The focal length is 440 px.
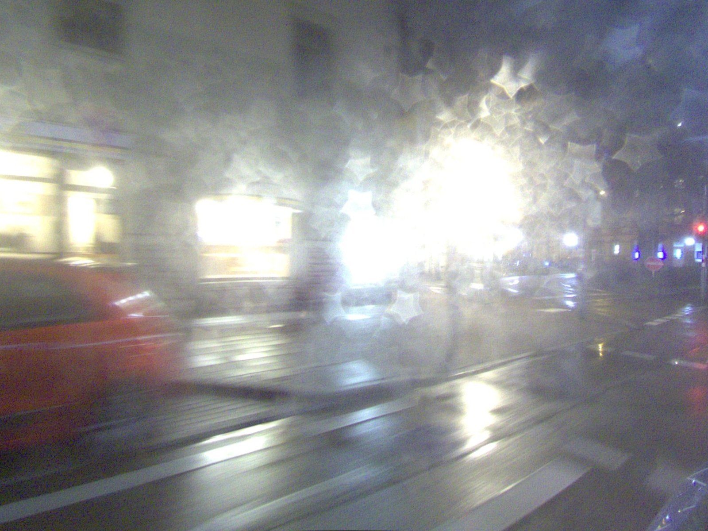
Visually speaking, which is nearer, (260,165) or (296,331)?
(296,331)

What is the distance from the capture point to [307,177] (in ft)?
36.9

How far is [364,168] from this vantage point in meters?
12.3

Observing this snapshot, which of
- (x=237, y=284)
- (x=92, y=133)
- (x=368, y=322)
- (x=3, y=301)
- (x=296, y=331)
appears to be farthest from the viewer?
(x=237, y=284)

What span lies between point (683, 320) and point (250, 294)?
10246mm

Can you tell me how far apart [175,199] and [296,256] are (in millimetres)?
3188

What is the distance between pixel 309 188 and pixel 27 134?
5930 mm

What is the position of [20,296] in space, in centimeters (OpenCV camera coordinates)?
(-244, 22, 318)

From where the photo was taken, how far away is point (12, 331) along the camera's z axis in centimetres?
306

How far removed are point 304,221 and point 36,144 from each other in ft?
18.8

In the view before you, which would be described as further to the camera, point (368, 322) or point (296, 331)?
point (368, 322)

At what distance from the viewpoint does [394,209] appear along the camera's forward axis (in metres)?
12.9

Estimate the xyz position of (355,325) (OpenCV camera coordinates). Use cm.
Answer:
(2, 112, 843)

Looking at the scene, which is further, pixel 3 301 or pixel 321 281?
pixel 321 281

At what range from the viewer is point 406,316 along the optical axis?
986 cm

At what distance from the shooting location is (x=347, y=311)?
32.8 ft

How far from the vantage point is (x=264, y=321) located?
8554 mm

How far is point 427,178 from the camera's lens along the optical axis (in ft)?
118

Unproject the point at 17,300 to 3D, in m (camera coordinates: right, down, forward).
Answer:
(-2.44, 0.24, 3.16)

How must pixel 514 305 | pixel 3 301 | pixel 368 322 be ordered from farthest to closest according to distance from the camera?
pixel 514 305, pixel 368 322, pixel 3 301

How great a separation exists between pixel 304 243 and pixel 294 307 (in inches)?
67.5

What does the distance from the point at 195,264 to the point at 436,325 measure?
5387 mm

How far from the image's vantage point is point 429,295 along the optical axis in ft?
48.2
